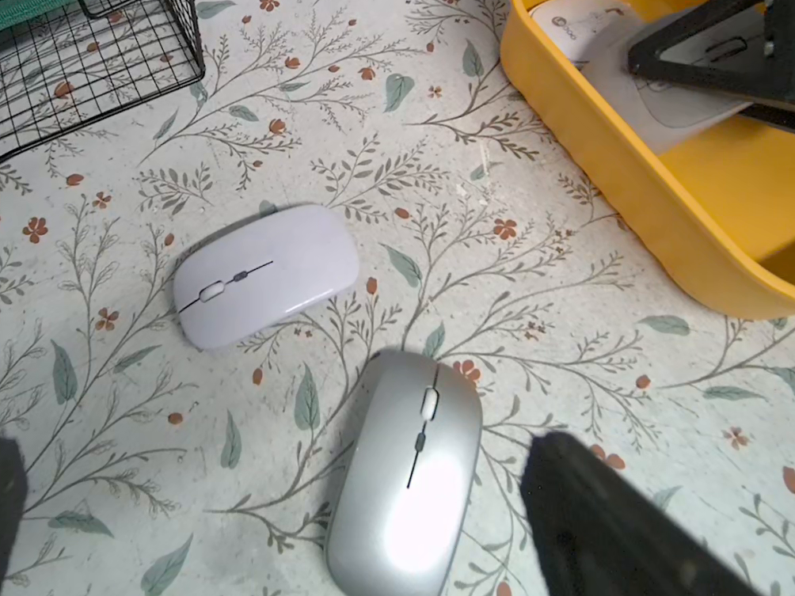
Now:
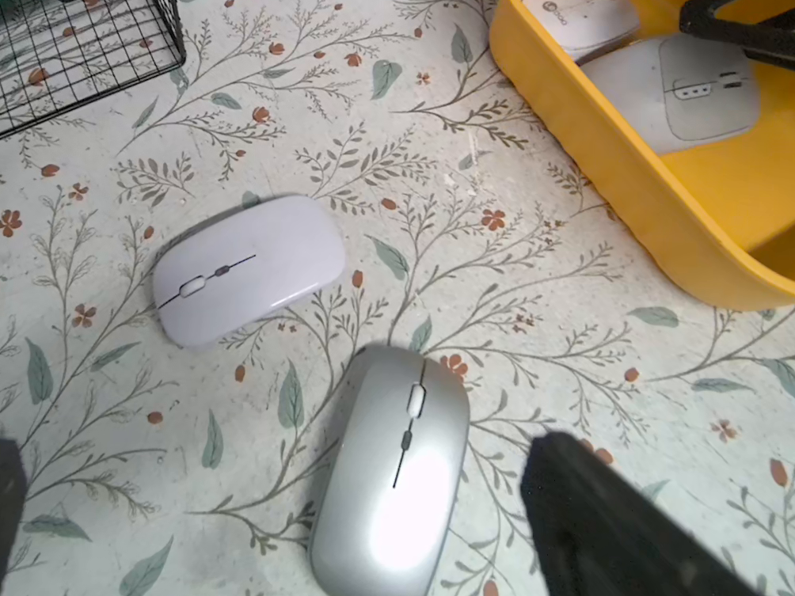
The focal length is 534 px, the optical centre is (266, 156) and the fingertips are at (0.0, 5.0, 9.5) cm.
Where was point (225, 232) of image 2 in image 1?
[242, 239]
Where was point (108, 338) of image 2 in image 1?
[130, 341]
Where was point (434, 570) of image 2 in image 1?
[447, 570]
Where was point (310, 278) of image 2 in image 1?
[325, 284]
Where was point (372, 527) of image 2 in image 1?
[386, 527]
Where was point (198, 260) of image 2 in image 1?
[217, 266]
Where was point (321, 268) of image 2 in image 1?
[336, 275]
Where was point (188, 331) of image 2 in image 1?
[207, 334]
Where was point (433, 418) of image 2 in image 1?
[445, 421]
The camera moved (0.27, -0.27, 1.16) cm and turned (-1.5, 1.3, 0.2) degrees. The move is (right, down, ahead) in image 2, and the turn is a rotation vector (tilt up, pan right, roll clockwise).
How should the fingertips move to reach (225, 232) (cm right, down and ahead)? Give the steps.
Match in image 1: (242, 239)
Lens distortion: small
With the camera's turn undone = (242, 239) rotated by (1.5, -1.3, -0.2) degrees = (230, 225)
Disparity in y = 225 - 232 = -7 px, too small to triangulate
Estimated depth ≈ 30.3 cm
Right of the camera ≈ -2.4 cm
Down from the camera ≈ 4.0 cm
Offset = (right, down, depth) - fingertips = (-2.4, 4.0, 30.3) - (0.0, 5.0, 9.5) = (-2.4, -1.0, 20.8) cm
Is that point where the fingertips would close? no
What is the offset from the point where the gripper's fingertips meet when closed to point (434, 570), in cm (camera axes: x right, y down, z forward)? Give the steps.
Match in image 1: (447, 570)
Lens distortion: small
With the camera's turn undone = (447, 570) rotated by (1.5, -1.3, -0.2) degrees = (432, 545)
Disparity in y = 545 - 570 = -25 px
Pixels from centre = 545 - 156 = 389 px
Depth = (focal length · move down - pixels from centre · move ahead) / disparity = (534 · (-0.27) - 389 · 1.16) / (-25) = (-144.18 - 451.24) / (-25) = -595.42 / (-25) = 23.8 cm
Right of the camera ≈ 7.5 cm
Down from the camera ≈ 17.3 cm
Offset = (right, down, depth) - fingertips = (7.5, 17.3, 23.8) - (0.0, 5.0, 9.5) = (7.5, 12.3, 14.3) cm
Is that point where the fingertips would close? no
